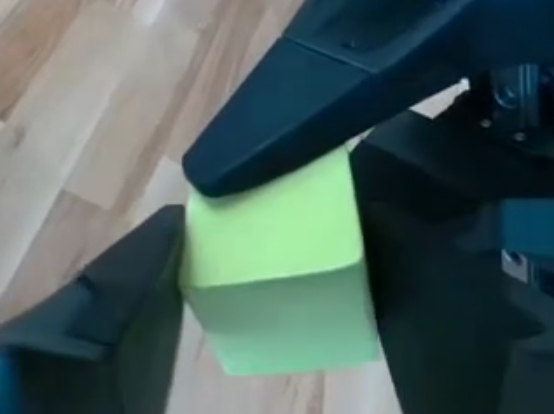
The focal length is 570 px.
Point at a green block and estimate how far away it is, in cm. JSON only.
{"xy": [277, 290], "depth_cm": 8.9}
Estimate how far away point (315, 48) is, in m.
0.108
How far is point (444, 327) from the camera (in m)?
0.074
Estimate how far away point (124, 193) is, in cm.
32.2
